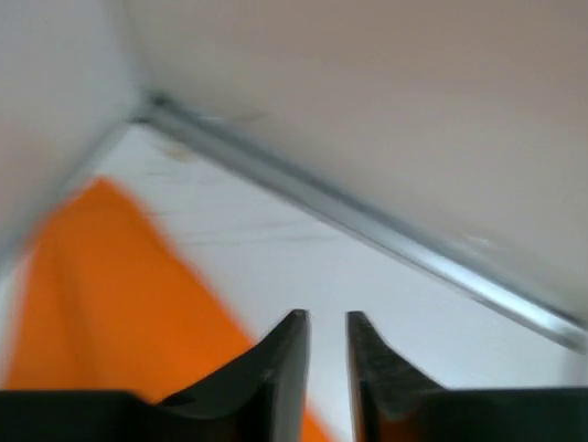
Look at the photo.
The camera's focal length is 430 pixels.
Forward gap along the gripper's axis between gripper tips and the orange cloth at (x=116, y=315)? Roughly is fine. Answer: 0.12 m
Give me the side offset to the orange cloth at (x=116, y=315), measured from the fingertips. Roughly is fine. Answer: Left: 0.19 m
